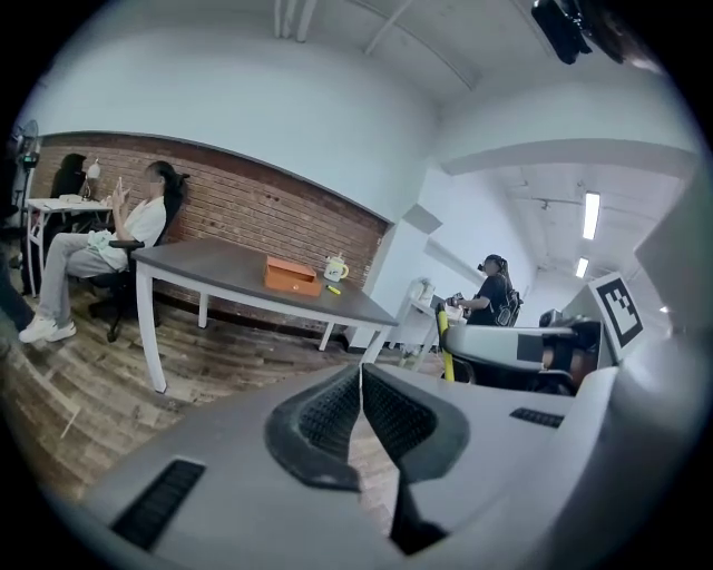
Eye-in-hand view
[request] what depth is point (354, 246) at
[reply] The depth is 1.6 m.
[request] quick check: point (364, 269) or point (359, 179) closer to cam?
[reply] That would be point (359, 179).
[request] Let me check the distance from point (364, 269) to point (354, 246).
[reply] Estimated: 0.3 m.
[request] How far into the scene is point (404, 150), counting from the camera?
[reply] Somewhere near 1.4 m.
[request] please estimate depth for point (302, 264)
[reply] The camera is 1.5 m from point (302, 264).
[request] Work out how far point (435, 223) is from the camera's viewpoint.
[reply] Estimated at 1.5 m.
[request] What's the z-distance of point (320, 224) from the camera?
[reply] 1.4 m.
